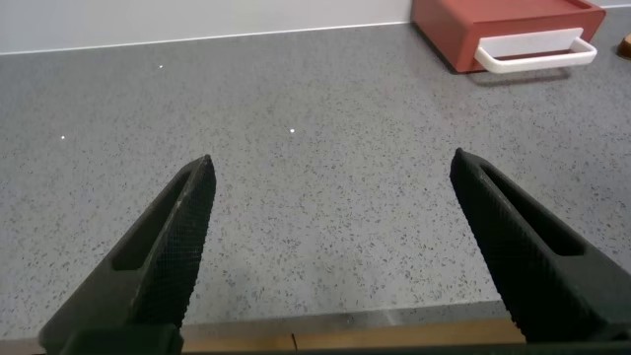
Operator: How much further away from here is pixel 374,110 than pixel 407,152?
1) 209 millimetres
2) 60 millimetres
3) 112 millimetres
Robot: 2
Operator: So how far is pixel 374,110 from pixel 130,81?
1) 195 millimetres
2) 840 millimetres
3) 405 millimetres
4) 94 millimetres
Robot: 3
Operator: What's the distance to the drawer @ 508,24 from the camera position?
1) 960 millimetres
2) 439 millimetres
Robot: 2
Operator: Judging from the image, how far is pixel 256,154 from the drawer @ 508,24?
1) 391 millimetres
2) 178 millimetres
Robot: 1
Operator: How much distance separates the camera from pixel 46,216?
1) 155 millimetres
2) 336 millimetres
Robot: 2
Operator: Please report the distance between the lens and pixel 23,295.
1) 276 millimetres
2) 170 millimetres
Robot: 1
Operator: Order pixel 256,154 and pixel 394,260 by distance to the camera: which is closest?
1) pixel 394,260
2) pixel 256,154
Robot: 1
